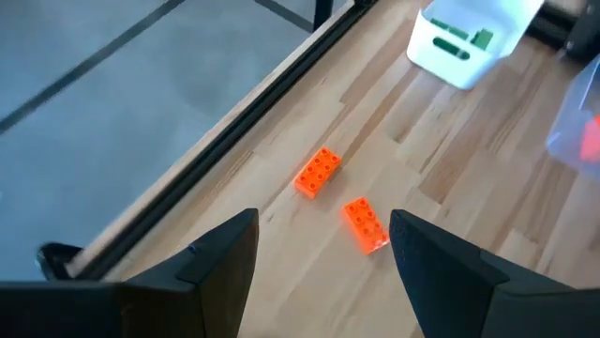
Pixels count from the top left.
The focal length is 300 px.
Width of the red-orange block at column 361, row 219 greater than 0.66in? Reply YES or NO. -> YES.
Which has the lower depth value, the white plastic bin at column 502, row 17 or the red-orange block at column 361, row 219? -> red-orange block
